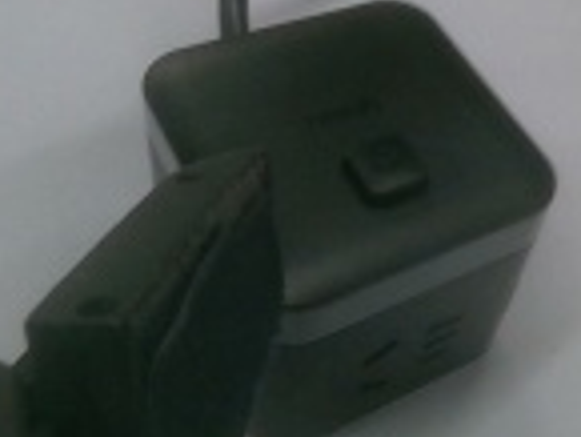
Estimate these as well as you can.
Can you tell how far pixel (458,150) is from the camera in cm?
15.3

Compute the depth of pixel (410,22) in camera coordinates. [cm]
17.1

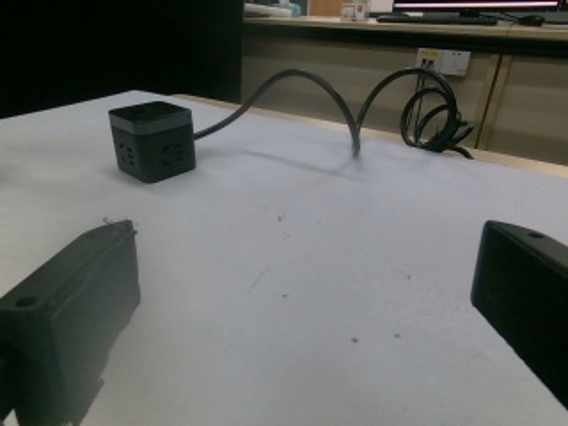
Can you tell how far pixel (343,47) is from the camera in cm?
149.0

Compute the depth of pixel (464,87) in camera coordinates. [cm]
136.4

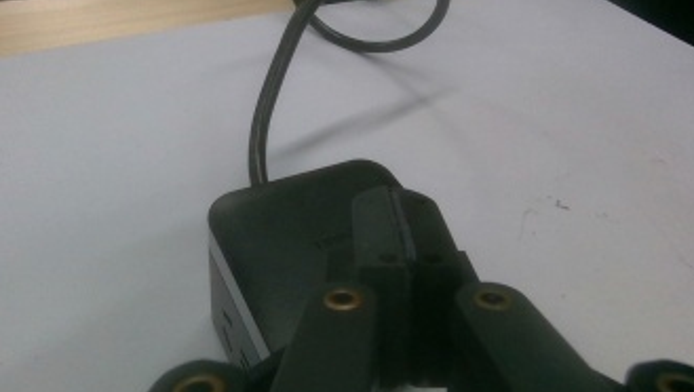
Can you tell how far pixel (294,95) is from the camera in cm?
25.8

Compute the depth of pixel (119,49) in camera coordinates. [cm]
25.3

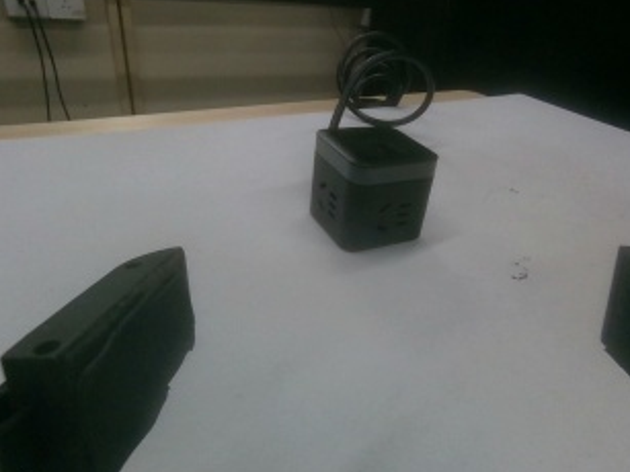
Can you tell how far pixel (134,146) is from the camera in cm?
36.7

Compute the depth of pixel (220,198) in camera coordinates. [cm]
31.1

